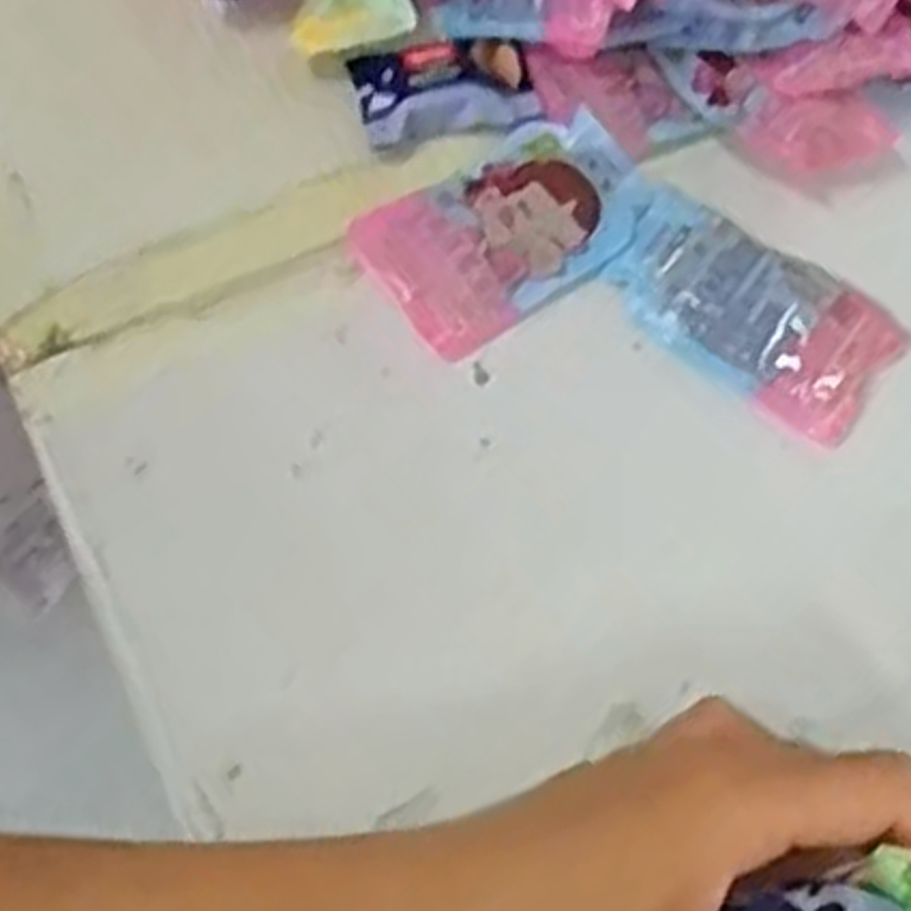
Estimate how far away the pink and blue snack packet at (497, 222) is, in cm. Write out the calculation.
Endpoints: (393, 301), (625, 152)
True size ≈ 8.3 cm
Apparent size = √((625 - 393)² + (301 - 152)²) = 276 px
Focal length ≈ 1490 px
Depth = focal length · true size / apparent size = 1490 · 8.3 / 276 = 44.8 cm
